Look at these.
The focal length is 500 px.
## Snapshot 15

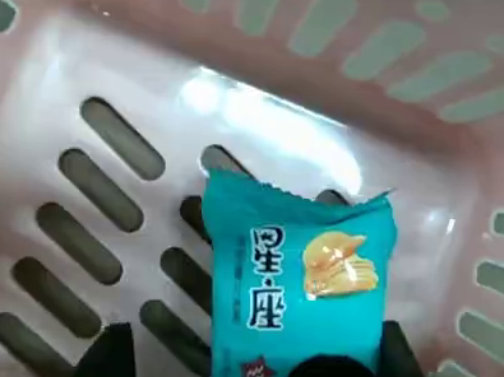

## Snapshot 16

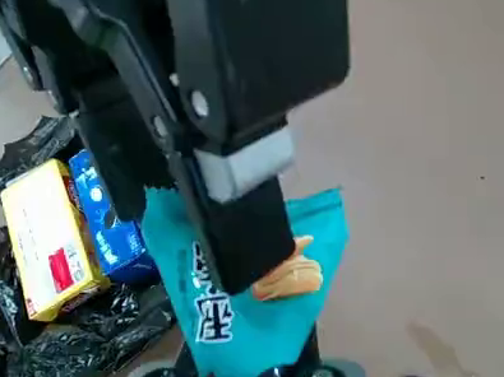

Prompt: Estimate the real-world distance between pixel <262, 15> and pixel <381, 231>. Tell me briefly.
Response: Somewhere around 0.499 m.

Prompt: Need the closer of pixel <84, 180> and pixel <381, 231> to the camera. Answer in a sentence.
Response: Pixel <381, 231> is nearer the lens.

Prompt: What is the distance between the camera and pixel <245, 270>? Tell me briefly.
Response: Depth: 0.117 m.

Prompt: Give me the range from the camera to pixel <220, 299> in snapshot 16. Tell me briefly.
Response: 0.124 m from the camera.

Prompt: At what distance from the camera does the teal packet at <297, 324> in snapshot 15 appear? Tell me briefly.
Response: Close to 0.121 m.

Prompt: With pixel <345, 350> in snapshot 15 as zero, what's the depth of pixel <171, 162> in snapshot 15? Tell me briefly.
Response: Roughly 0.041 m farther from the camera.

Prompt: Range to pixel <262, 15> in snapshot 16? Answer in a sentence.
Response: Pixel <262, 15> in snapshot 16 sits about 0.087 m away.

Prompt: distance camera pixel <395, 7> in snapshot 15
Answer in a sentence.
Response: It's roughly 0.096 m from the lens.

